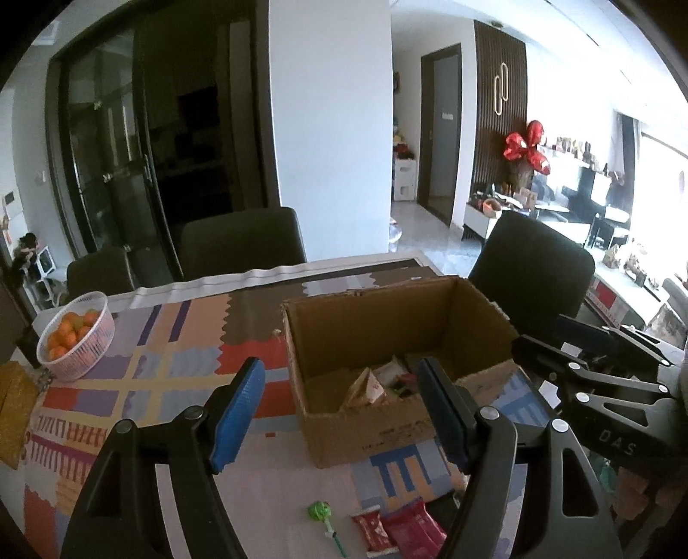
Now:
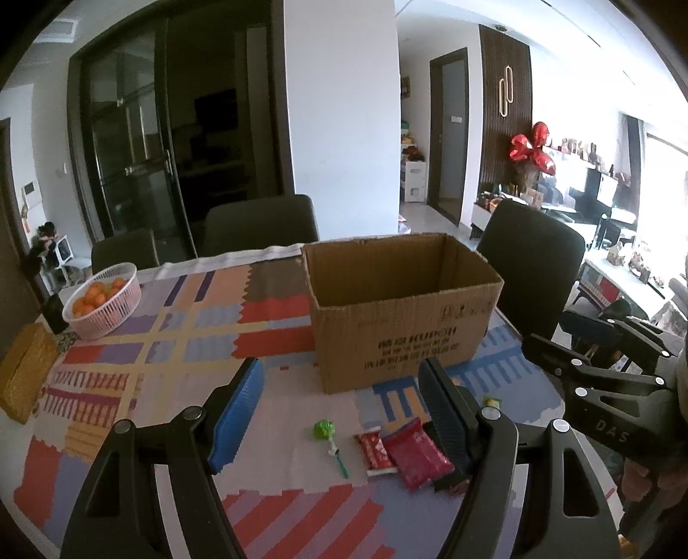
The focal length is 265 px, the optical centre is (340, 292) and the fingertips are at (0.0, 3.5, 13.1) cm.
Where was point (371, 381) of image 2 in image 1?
[368, 452]
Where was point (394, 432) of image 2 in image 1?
[394, 511]
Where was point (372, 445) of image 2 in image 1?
[371, 528]
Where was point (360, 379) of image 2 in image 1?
[357, 449]
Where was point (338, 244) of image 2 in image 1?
[328, 297]
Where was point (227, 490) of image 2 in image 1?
out of view
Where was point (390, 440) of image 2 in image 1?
[391, 519]
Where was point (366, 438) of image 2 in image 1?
[365, 521]
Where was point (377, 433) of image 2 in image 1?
[376, 513]
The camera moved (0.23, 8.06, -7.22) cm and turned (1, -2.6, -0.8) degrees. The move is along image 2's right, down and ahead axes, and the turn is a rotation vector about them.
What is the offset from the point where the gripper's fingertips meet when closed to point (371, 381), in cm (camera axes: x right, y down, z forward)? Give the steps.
In image 1: (368, 452)
Lens distortion: too large to triangulate
Depth ≈ 33.7 cm
Right of the camera ≈ 4.0 cm
Down from the camera ≈ 11.9 cm
Offset = (right, down, depth) - fingertips = (4.0, 11.9, 33.7) - (0.0, 3.5, 13.1) = (4.0, 8.4, 20.6) cm
Is that point where the fingertips would close? no
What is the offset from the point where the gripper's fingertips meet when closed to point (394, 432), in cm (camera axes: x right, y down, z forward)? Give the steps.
In image 1: (394, 511)
Lens distortion: too large to triangulate
Depth ≈ 27.7 cm
Right of the camera ≈ 6.3 cm
Down from the camera ≈ 16.6 cm
Offset = (right, down, depth) - fingertips = (6.3, 16.6, 27.7) - (0.0, 3.5, 13.1) = (6.3, 13.1, 14.6) cm
Is that point where the fingertips would close? no
